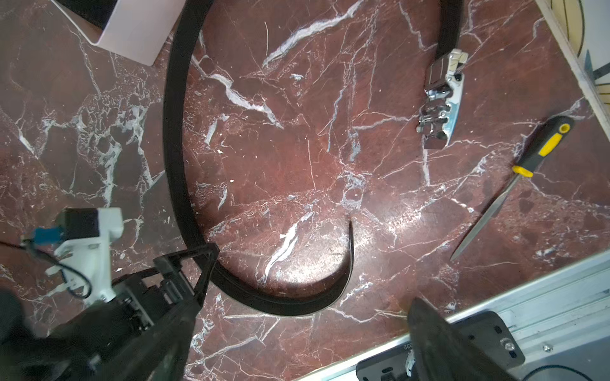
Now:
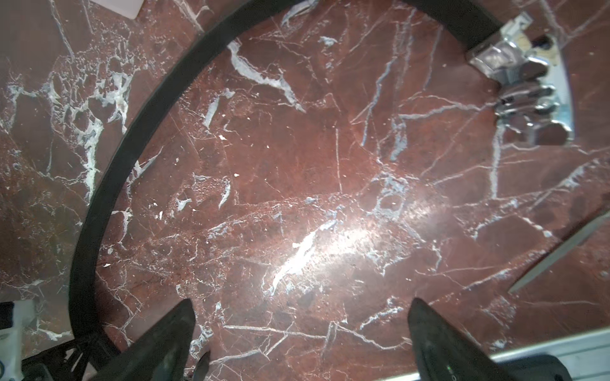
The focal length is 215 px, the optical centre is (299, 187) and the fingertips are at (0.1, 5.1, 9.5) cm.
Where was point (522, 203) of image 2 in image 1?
[449, 188]
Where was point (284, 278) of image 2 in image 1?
[274, 266]
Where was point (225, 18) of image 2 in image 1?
[221, 64]
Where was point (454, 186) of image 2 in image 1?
[398, 178]
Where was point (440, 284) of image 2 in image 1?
[399, 259]
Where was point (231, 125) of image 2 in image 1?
[227, 141]
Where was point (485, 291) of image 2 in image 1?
[434, 261]
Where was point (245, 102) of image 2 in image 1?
[237, 123]
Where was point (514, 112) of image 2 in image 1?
[429, 121]
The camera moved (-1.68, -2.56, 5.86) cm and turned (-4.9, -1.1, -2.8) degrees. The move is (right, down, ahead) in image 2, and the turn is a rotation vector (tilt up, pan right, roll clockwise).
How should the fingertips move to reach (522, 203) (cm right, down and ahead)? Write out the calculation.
Same point in image 1: (449, 188)
Lens distortion: small
Without the rotation = (449, 188) rotated by (4.9, 1.1, 2.8) degrees = (456, 177)
Parallax in x = 456 - 522 = -66 px
Pixels from centre = 456 - 299 = 157 px
Depth = (focal length · move right - pixels from centre · move ahead) / parallax = (215 · (-1.68) - 157 · 5.86) / (-66) = (-361.2 - 920.02) / (-66) = -1281.22 / (-66) = 19.4 cm
Right of the camera ≈ 20.3 cm
Down from the camera ≈ 1.4 cm
Offset = (right, down, depth) - fingertips = (20.3, 1.4, 19.4) - (0.1, 5.1, 9.5) = (20.2, -3.7, 9.9) cm
Would closing now pinch that exact spot? no
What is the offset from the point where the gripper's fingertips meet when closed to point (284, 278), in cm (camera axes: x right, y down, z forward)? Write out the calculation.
Same point in image 1: (274, 266)
Lens distortion: small
Without the rotation = (274, 266) rotated by (4.9, 1.1, 2.8) degrees = (276, 244)
Parallax in y = 244 - 278 = -34 px
Pixels from centre = 244 - 187 = 57 px
Depth = (focal length · move down - pixels from centre · move ahead) / parallax = (215 · (-2.56) - 57 · 5.86) / (-34) = (-550.4 - 334.02) / (-34) = -884.42 / (-34) = 26.0 cm
Right of the camera ≈ -1.8 cm
Down from the camera ≈ 10.3 cm
Offset = (right, down, depth) - fingertips = (-1.8, 10.3, 26.0) - (0.1, 5.1, 9.5) = (-1.9, 5.2, 16.5) cm
Would closing now pinch that exact spot? no
